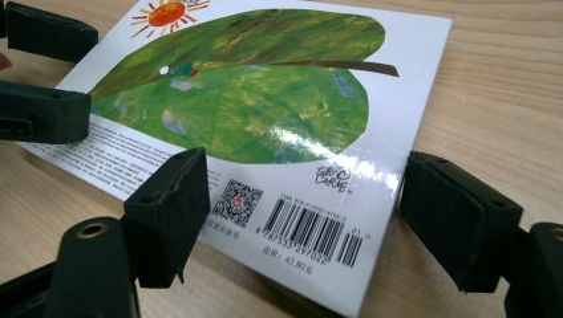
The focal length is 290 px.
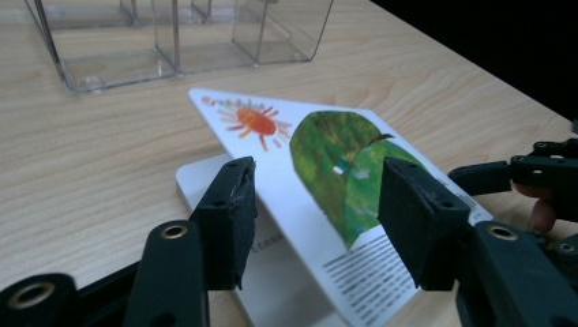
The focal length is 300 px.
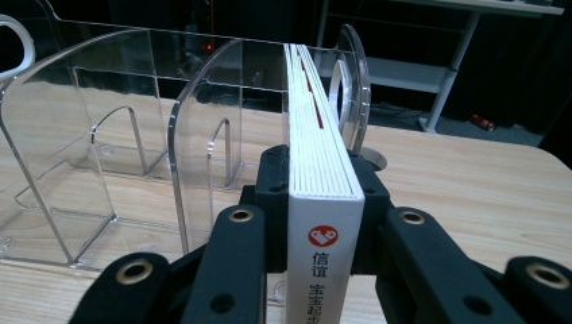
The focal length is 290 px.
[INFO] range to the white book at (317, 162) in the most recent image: 0.083 m
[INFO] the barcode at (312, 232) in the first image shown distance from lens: 0.088 m
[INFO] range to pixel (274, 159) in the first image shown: 0.101 m
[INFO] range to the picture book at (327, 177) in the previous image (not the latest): 0.163 m
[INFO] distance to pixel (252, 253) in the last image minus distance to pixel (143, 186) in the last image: -0.204 m
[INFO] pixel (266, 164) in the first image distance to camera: 0.101 m
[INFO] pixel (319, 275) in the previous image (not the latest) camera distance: 0.095 m
